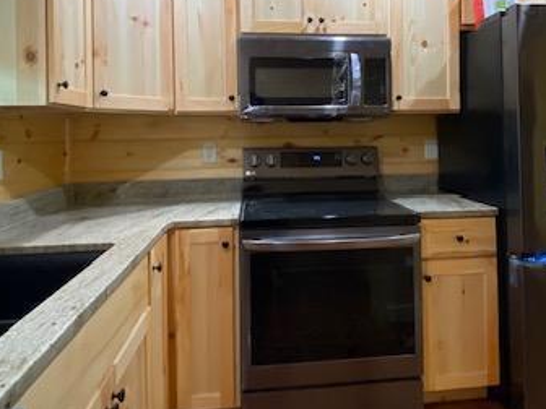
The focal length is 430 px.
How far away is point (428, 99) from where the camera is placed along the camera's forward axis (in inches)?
87.1

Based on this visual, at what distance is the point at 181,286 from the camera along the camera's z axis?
1979 millimetres

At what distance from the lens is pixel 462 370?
2.11 meters

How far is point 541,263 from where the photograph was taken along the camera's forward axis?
1870 millimetres

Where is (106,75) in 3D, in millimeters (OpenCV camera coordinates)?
(-734, -585, 1890)

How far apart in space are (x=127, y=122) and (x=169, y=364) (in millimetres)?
1260

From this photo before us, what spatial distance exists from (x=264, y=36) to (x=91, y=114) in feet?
3.44

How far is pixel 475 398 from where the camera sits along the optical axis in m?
2.24

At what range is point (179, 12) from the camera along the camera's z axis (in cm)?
207

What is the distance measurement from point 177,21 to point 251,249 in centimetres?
118

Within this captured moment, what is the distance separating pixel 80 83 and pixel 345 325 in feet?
4.90

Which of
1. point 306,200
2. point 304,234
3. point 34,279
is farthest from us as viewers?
point 306,200

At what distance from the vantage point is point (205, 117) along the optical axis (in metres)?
2.45

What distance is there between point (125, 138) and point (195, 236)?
2.81ft

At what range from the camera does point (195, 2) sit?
6.80 feet

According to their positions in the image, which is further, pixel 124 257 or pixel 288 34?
pixel 288 34

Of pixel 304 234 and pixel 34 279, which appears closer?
pixel 34 279

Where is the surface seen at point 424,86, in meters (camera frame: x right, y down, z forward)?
(0.82, -0.64, 2.21)

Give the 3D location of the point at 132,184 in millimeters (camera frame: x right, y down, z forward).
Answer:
(-774, -137, 2470)

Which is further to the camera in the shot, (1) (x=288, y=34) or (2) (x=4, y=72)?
(1) (x=288, y=34)

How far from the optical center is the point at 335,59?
206 cm

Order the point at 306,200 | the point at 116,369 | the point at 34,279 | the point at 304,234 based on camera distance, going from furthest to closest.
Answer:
the point at 306,200 → the point at 304,234 → the point at 34,279 → the point at 116,369

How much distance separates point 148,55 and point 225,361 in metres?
1.44
